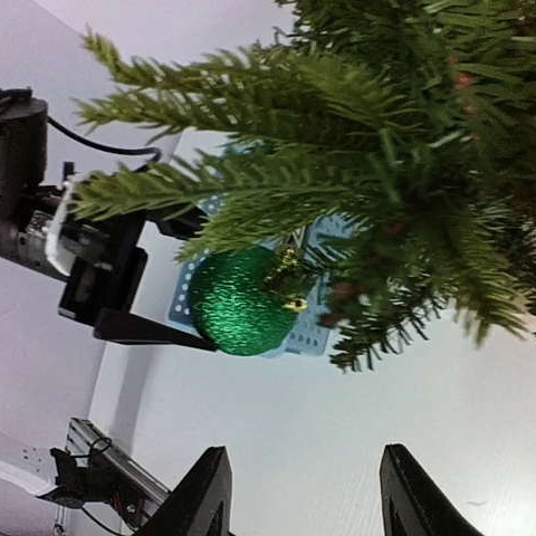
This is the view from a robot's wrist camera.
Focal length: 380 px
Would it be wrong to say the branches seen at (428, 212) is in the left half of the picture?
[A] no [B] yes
[B]
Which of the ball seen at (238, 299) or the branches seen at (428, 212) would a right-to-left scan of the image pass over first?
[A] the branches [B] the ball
[A]
